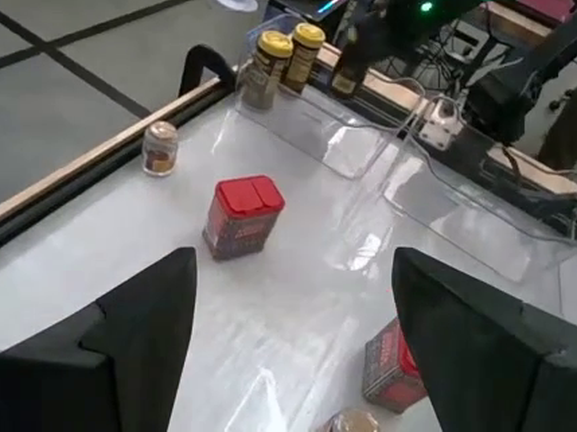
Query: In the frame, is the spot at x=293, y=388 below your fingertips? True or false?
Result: True
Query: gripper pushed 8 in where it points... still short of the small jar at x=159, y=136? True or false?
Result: True
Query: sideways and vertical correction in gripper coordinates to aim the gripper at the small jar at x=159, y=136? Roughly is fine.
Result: Left: 0.13 m, down: 0.05 m
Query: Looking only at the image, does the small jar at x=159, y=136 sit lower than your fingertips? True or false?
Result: False
